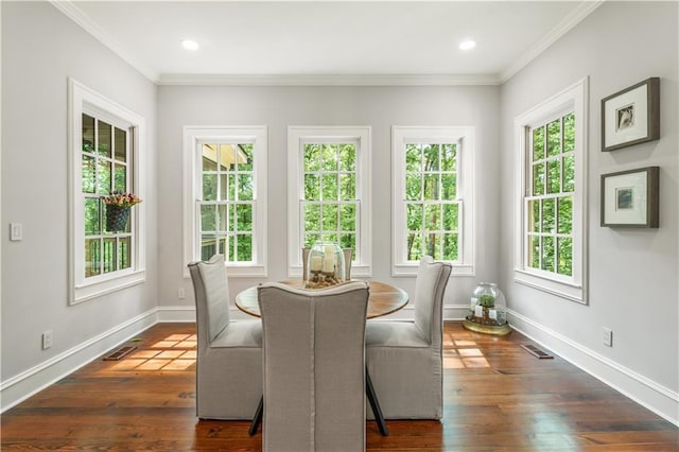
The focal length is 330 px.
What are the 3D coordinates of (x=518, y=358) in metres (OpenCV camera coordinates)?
(1.53, 1.13, 2.82)

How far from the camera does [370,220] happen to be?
3.79 meters

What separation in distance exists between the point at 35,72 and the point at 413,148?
133 inches

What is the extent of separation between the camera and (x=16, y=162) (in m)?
2.12

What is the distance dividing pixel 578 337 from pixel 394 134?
8.57ft

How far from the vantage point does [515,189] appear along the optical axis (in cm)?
354

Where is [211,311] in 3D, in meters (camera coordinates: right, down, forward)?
(-0.75, 0.50, 1.94)

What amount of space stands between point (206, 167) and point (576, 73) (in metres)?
3.75

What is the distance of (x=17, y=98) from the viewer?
6.98 ft

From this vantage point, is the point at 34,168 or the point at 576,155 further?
the point at 576,155

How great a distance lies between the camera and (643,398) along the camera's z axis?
2.10m

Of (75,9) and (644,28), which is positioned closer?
(644,28)

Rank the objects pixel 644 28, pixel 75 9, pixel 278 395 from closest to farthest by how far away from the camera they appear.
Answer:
pixel 278 395
pixel 644 28
pixel 75 9

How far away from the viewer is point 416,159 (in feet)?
12.8

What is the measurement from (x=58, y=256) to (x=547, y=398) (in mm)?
3599

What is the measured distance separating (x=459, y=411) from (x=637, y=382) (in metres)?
1.21

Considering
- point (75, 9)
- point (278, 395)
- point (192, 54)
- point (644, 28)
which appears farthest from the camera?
point (192, 54)

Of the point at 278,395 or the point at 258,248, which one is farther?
the point at 258,248

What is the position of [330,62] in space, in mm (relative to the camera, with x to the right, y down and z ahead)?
(-93, -1694, 3406)

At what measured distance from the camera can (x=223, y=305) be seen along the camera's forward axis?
7.04 feet

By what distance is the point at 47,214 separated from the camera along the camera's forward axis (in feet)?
7.72

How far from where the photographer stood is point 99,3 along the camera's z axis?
2500mm

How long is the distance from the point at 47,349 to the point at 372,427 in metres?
2.34
